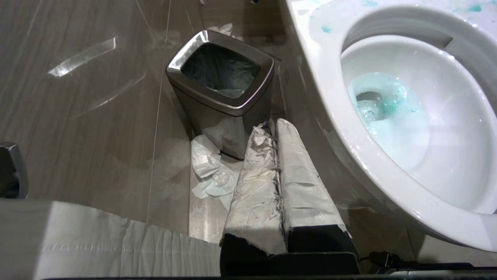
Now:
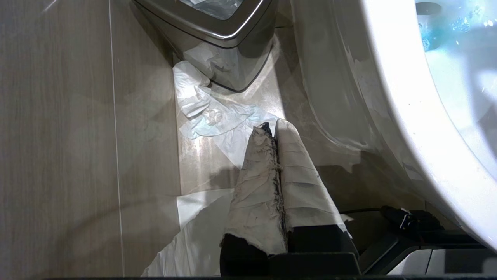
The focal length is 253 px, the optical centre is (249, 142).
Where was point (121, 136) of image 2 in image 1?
[154, 174]
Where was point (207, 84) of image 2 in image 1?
[218, 153]
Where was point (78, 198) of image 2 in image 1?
[126, 201]
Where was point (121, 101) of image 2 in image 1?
[158, 150]
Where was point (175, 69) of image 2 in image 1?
[194, 141]
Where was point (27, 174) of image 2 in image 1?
[108, 169]
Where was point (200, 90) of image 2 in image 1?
[212, 157]
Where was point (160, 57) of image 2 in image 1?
[183, 133]
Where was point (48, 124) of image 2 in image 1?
[122, 146]
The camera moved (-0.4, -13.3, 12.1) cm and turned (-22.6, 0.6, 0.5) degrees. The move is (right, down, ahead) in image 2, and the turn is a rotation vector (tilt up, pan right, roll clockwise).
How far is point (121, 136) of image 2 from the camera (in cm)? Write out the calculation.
Match in image 1: (154, 174)
Lens distortion: small
Without the rotation = (154, 174) rotated by (22.6, -0.6, -0.5) degrees = (148, 73)
Shift in y = 73 − 136 = -63 px
Pixels from centre = 73 − 142 = -69 px
Depth = (focal length × move down − pixels from centre × move ahead) / shift = (253 × (-13.3) − (-69) × 12.1) / (-63) = (-3364.9 − (-834.9)) / (-63) = -2530 / (-63) = 40.2 cm
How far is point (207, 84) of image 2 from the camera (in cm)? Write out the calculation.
Match in image 1: (218, 153)
Lens distortion: small
Without the rotation = (218, 153) rotated by (22.6, -0.6, -0.5) degrees = (213, 50)
Shift in y = 50 − 84 = -34 px
Pixels from centre = 50 − 142 = -92 px
Depth = (focal length × move down − pixels from centre × move ahead) / shift = (253 × (-13.3) − (-92) × 12.1) / (-34) = (-3364.9 − (-1113.2)) / (-34) = -2251.7 / (-34) = 66.2 cm
